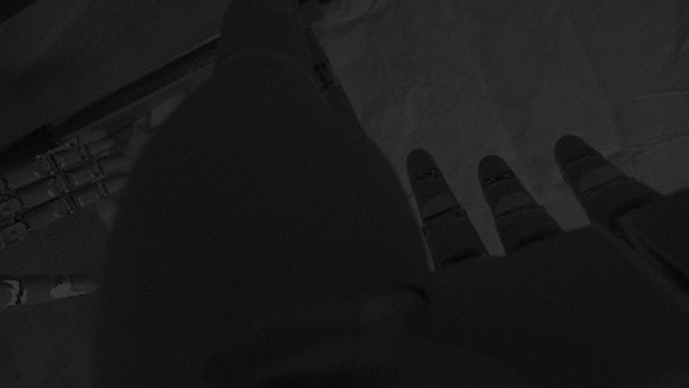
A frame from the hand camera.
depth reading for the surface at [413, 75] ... 577 mm
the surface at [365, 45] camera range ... 597 mm
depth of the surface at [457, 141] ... 576 mm
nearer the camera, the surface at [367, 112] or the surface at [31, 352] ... the surface at [367, 112]
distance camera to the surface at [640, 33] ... 434 mm
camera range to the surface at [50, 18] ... 358 mm
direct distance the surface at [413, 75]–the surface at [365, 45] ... 83 mm
